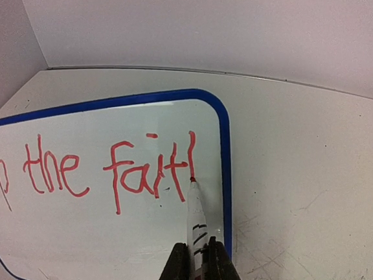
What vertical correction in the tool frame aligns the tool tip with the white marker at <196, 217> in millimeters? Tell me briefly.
Looks like 7 mm up.
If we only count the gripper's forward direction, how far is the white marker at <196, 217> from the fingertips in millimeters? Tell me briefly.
The white marker at <196, 217> is 17 mm ahead.
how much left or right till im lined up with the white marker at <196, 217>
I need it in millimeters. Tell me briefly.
My estimate is 2 mm left.
